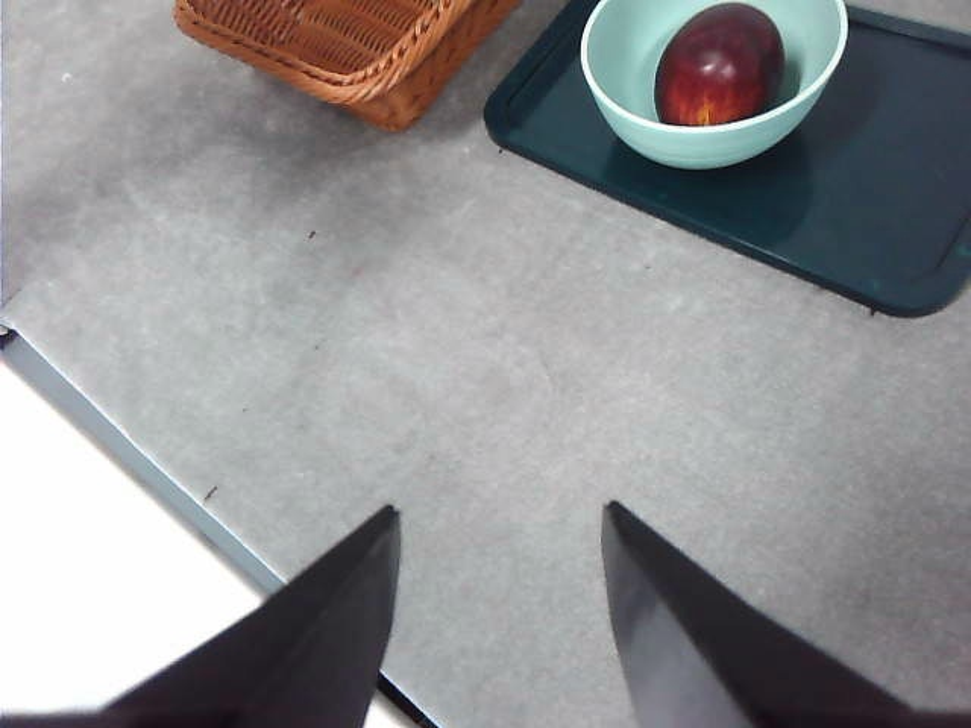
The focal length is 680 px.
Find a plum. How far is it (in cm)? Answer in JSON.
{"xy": [719, 64], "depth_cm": 31.5}
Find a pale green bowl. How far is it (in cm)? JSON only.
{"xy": [713, 140], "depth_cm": 30.3}
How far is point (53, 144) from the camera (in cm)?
50.2
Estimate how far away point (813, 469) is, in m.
0.287
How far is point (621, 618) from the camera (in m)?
0.107
